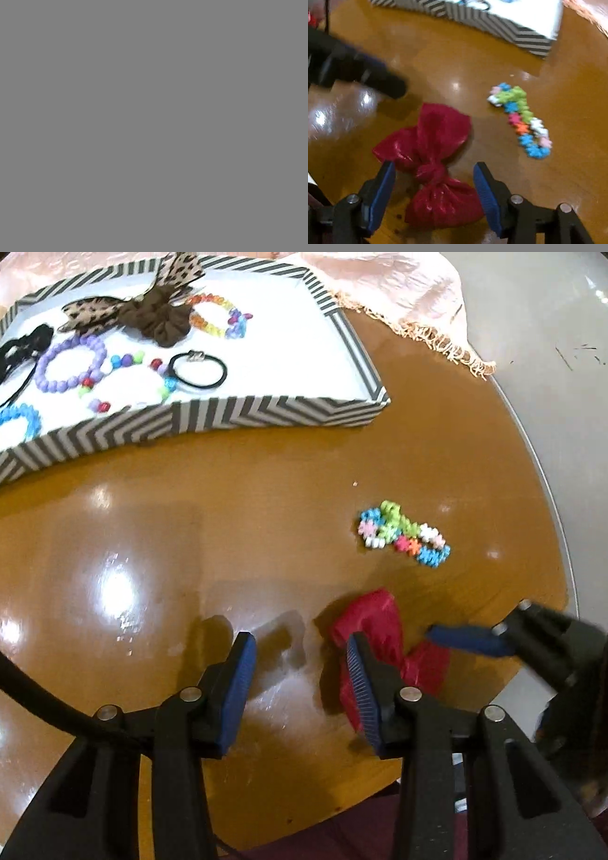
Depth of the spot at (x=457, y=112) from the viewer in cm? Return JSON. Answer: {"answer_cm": 15.3}
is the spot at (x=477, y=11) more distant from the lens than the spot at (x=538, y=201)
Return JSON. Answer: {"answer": true}
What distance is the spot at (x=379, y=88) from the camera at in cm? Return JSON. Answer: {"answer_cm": 10.6}
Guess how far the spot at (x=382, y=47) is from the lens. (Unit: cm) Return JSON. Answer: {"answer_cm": 21.0}
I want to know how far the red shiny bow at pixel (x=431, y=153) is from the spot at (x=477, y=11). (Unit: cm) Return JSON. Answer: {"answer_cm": 17.3}
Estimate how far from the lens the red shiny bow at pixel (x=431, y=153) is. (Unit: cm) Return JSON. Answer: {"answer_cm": 13.6}
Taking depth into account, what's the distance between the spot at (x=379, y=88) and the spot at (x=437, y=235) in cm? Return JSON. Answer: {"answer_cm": 13.0}
